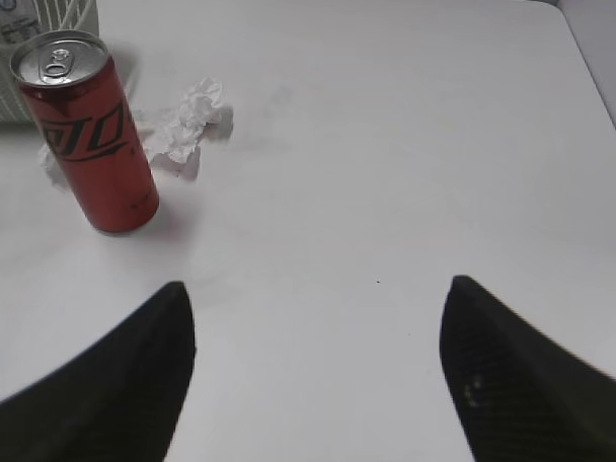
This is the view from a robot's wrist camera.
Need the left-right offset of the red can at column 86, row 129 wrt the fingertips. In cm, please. 13.8 cm left.
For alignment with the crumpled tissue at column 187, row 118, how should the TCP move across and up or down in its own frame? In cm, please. 11.3 cm left; 3.1 cm down.
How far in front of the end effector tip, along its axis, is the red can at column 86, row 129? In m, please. 0.201 m.
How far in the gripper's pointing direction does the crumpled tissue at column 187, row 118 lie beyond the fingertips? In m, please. 0.345 m.
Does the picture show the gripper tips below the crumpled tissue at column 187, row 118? Yes.
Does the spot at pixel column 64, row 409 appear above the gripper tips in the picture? No.
